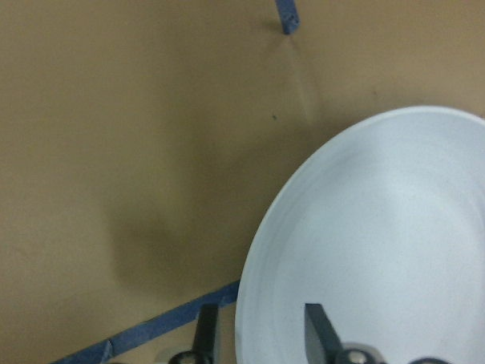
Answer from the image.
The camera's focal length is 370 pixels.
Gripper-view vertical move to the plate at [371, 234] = up
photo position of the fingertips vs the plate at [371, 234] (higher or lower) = lower
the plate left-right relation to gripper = right
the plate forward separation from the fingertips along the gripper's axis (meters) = 0.048
